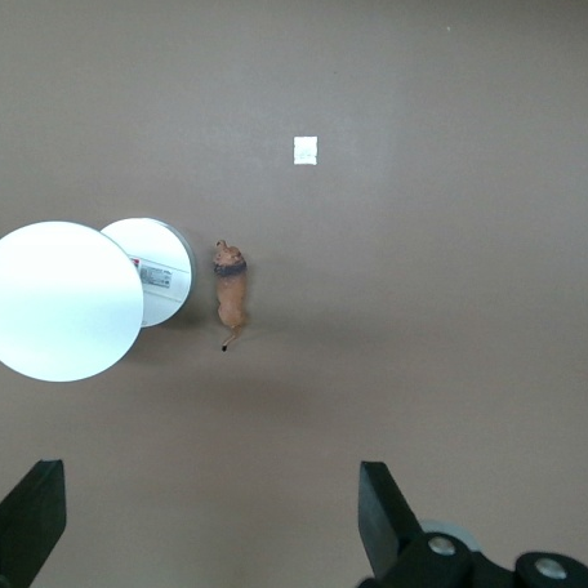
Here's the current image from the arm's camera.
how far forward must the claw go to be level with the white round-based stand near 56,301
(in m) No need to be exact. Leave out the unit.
0.19
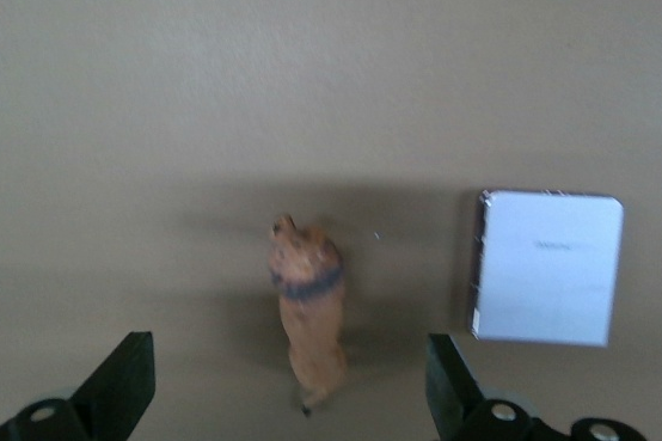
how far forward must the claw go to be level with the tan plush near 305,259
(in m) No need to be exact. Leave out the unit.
0.04
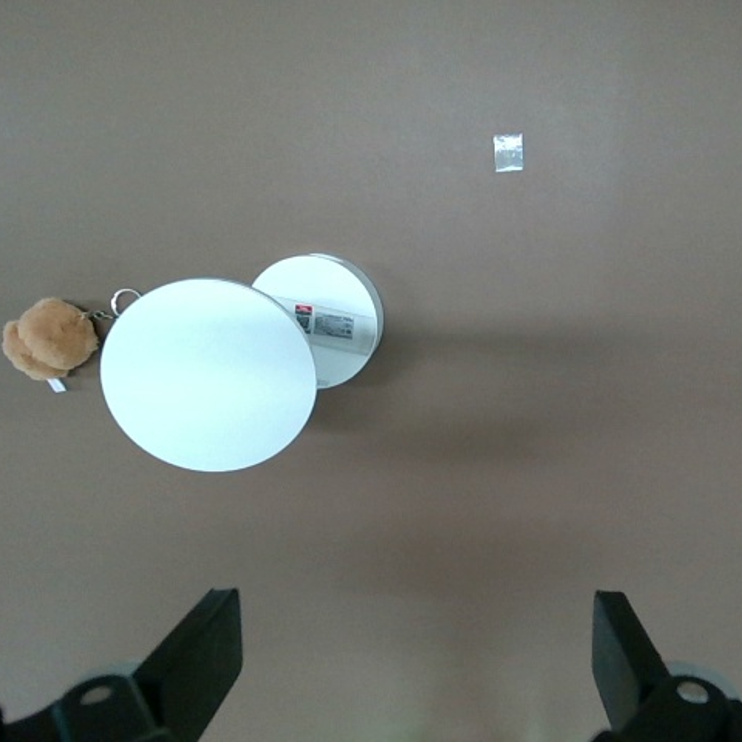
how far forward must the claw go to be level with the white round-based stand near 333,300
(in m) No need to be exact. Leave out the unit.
0.36
